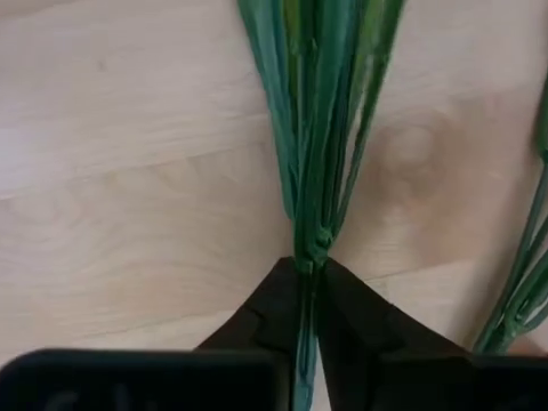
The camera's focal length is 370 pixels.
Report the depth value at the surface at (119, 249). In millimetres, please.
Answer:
102 millimetres
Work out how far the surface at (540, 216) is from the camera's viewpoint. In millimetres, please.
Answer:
106 millimetres
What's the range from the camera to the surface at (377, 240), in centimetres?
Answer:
10.5 centimetres
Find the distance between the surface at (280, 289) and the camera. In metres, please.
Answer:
0.080 metres
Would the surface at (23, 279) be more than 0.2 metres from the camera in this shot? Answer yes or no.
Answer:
no
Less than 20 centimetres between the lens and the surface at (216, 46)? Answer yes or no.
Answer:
yes
